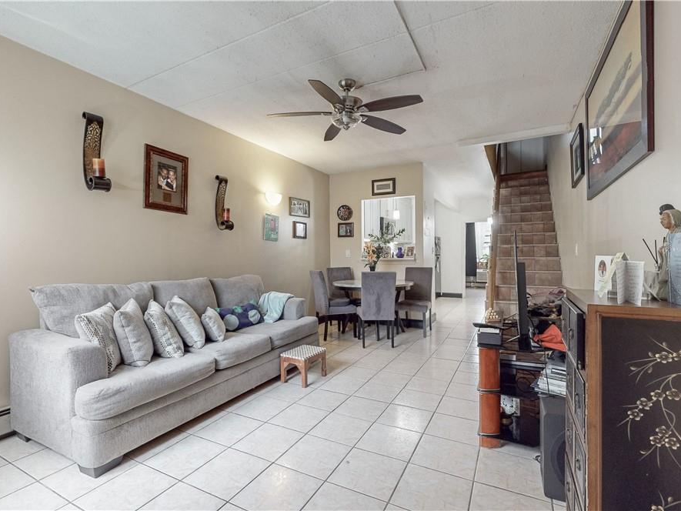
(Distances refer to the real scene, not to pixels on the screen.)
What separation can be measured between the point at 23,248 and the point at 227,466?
2.06 metres

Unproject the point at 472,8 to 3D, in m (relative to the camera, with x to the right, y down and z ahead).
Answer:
(0.78, -1.47, 2.01)

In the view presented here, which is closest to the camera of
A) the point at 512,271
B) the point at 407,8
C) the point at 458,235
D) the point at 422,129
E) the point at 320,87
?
the point at 407,8

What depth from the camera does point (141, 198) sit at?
3.13 metres

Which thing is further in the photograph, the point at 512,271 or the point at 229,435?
the point at 512,271

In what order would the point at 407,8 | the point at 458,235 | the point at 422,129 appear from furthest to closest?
the point at 458,235 → the point at 422,129 → the point at 407,8

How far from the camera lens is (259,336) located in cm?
295

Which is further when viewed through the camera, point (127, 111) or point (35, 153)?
point (127, 111)

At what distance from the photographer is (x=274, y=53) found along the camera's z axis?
243cm

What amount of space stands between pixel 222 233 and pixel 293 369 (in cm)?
180

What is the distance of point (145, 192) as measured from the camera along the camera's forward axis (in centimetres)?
315

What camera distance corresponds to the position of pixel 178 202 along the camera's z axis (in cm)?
348

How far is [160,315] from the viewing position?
2491 mm

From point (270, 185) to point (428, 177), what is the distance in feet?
9.24

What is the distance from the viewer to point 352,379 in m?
3.21

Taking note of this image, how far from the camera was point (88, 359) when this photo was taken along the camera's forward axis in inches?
73.9

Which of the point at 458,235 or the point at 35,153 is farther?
the point at 458,235

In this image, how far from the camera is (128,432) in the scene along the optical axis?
6.28 feet

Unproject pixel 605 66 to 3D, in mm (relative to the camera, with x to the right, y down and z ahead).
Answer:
(1803, -1284, 2303)

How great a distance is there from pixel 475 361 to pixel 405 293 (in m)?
1.67

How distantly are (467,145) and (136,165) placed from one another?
12.6 feet

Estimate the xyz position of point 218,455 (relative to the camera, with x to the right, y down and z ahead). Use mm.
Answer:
(-726, 1184, 2000)

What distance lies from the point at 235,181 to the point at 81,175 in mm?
1706
